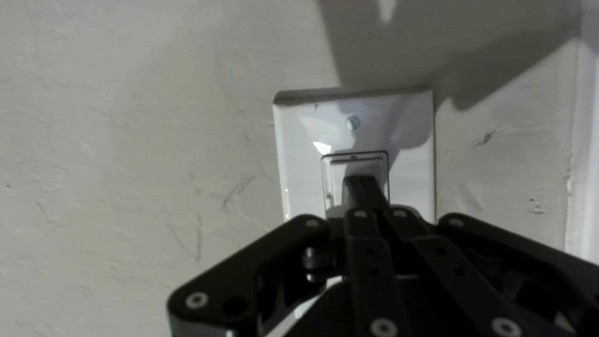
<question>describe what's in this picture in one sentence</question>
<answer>A black gripper is reaching up to a white light switch on a scuffed, pale painted wall, with shadows falling across it.</answer>
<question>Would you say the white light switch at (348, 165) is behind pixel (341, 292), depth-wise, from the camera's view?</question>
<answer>Yes</answer>
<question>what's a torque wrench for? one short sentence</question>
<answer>It tightens a bolt or nut to a specific torque.</answer>
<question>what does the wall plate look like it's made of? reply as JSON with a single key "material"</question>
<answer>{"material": "plastic"}</answer>
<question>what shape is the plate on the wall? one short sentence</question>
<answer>The plate is rectangular.</answer>
